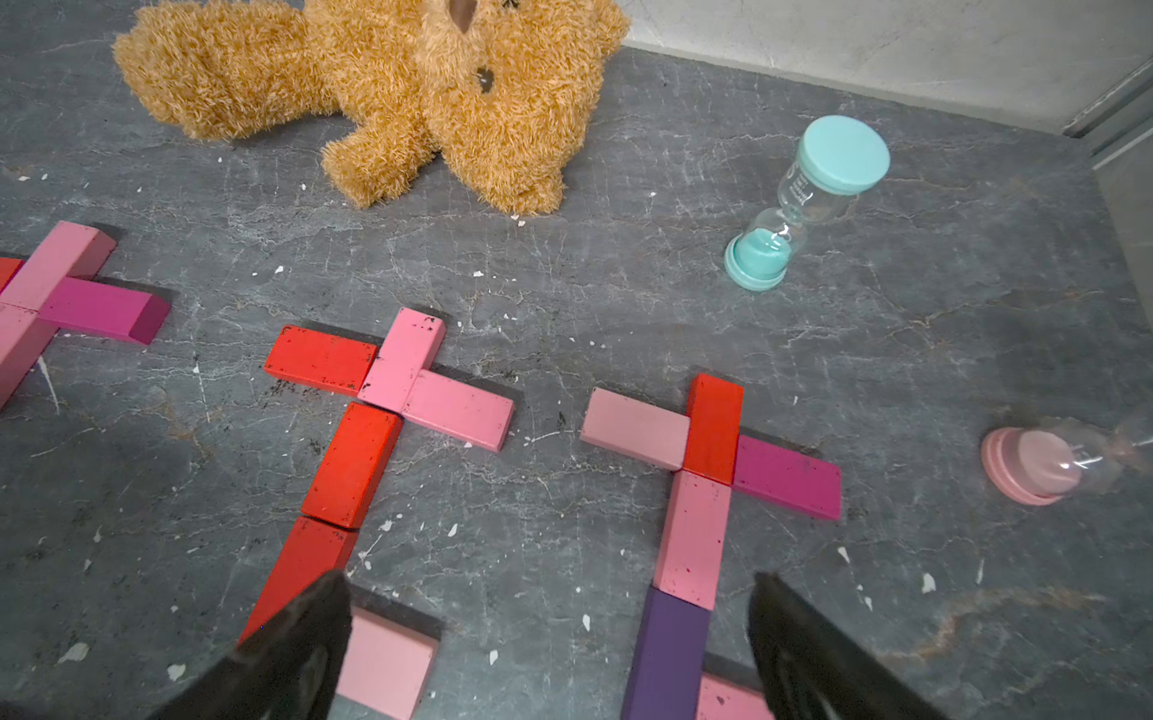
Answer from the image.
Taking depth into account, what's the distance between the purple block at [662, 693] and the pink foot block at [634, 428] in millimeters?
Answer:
~120 millimetres
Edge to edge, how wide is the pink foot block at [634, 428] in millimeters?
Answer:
~31 millimetres
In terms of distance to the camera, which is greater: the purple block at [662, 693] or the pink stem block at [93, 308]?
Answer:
the pink stem block
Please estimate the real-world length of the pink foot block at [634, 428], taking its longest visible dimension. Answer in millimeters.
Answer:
~61 millimetres
